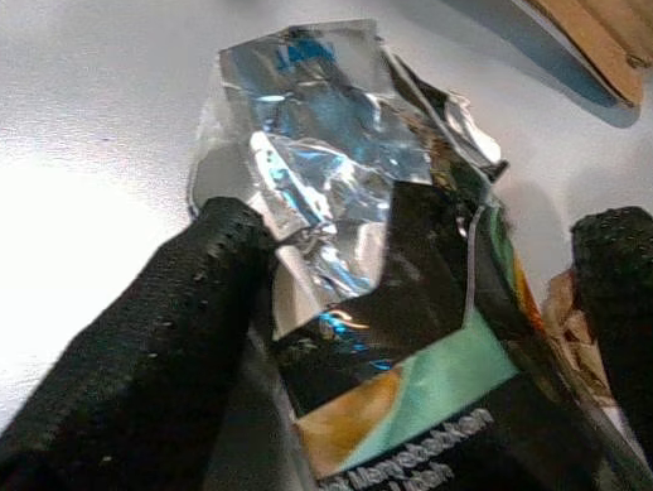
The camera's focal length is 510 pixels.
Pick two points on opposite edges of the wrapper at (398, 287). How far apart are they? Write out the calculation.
Actual size ≈ 4.7 cm
Edges: (267, 349), (507, 237)
Size in pixels = √((507 − 267)² + (349 − 237)²) = 265 px
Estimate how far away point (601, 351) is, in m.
0.089
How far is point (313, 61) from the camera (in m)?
0.106
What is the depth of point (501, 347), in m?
0.076
